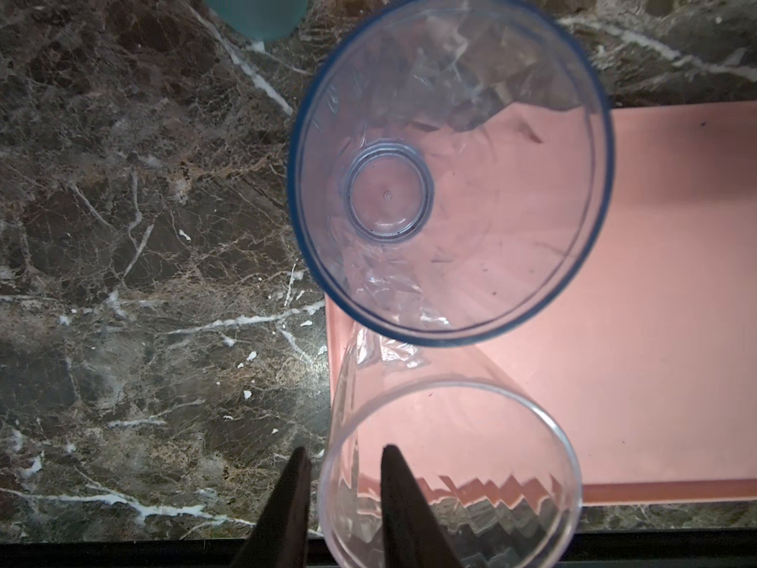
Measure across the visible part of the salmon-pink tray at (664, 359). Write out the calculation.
Physical size: about 27.9 cm
Opposite edges: (644, 108), (644, 502)
Apparent size = 502 - 108 = 394 px
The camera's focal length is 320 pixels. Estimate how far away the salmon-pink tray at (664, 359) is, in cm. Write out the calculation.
Depth = focal length * physical size / apparent size = 320 * 27.9 / 394 = 22.7 cm
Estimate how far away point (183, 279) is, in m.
0.237
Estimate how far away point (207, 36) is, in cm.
20.5
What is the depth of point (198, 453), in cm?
26.7
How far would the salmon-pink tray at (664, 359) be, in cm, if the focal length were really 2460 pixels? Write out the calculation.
Depth = focal length * physical size / apparent size = 2460 * 27.9 / 394 = 174.2 cm
